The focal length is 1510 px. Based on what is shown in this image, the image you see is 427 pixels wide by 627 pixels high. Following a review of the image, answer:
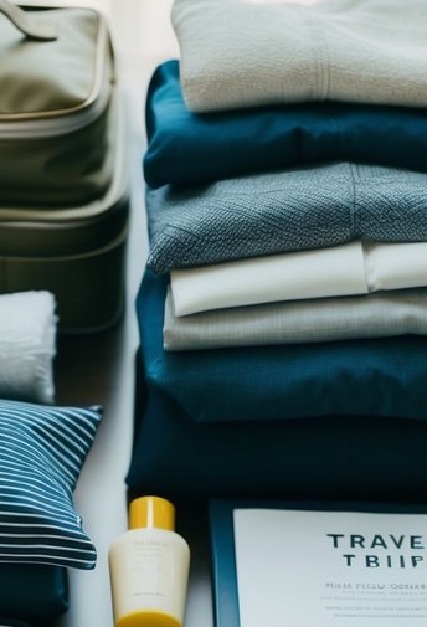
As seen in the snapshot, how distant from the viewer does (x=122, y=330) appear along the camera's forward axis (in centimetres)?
151

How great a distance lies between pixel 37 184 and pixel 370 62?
0.34 meters

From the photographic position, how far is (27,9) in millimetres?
1604

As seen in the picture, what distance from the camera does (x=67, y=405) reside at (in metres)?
1.40

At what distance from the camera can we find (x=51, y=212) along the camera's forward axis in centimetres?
143

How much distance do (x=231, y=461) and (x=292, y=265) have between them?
17cm

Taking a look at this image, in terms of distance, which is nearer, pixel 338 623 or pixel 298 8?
pixel 338 623

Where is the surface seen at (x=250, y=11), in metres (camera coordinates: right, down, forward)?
(0.03, -0.28, 1.39)

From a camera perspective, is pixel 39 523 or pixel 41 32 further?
pixel 41 32

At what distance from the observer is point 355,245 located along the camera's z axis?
50.4 inches

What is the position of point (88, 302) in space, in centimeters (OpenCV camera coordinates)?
(-12, -1, 146)

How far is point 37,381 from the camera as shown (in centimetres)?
133

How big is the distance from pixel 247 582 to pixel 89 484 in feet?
0.58

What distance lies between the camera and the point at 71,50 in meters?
1.50

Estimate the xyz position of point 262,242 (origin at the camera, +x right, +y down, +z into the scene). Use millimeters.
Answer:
(41, -59, 1268)

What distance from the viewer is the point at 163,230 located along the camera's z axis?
1.29 m

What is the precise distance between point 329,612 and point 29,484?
0.85 feet

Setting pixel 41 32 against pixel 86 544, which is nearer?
pixel 86 544

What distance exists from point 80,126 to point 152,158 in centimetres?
13

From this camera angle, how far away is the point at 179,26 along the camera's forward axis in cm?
140

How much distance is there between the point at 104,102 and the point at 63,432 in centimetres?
38
